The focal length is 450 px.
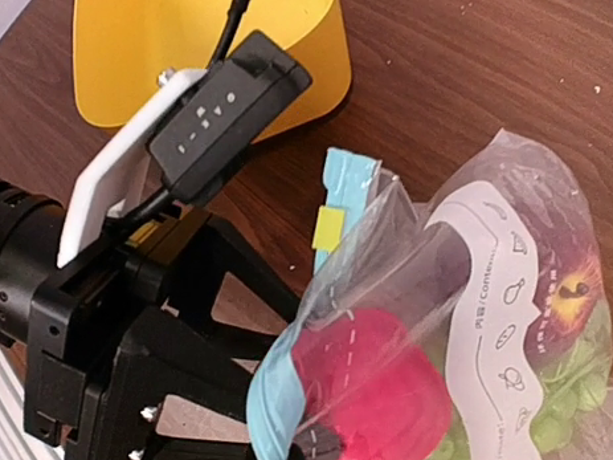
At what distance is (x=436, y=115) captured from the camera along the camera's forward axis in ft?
1.11

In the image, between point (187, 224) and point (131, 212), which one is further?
point (187, 224)

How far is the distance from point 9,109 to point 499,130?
0.59 m

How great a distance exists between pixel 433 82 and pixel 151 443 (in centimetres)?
32.7

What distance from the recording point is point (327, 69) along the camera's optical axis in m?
0.30

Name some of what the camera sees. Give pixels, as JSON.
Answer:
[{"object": "clear zip-top bag", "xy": [503, 308]}, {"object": "dark maroon fruit", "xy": [563, 275]}]

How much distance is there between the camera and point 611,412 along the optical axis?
229 millimetres

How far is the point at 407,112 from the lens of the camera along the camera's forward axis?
0.35 meters

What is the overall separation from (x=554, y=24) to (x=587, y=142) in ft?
0.38

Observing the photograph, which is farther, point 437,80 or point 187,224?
point 437,80

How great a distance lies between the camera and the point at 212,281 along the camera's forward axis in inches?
7.24

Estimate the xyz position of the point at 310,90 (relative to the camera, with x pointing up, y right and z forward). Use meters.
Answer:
(0.099, 0.004, 0.311)

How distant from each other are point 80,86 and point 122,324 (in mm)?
239

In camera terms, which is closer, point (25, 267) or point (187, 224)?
point (25, 267)

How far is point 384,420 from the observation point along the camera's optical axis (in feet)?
0.43

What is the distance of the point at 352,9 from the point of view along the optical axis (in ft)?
1.27

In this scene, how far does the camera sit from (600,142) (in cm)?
29.5

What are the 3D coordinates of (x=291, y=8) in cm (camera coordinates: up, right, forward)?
(21.5, -1.1, 40.1)
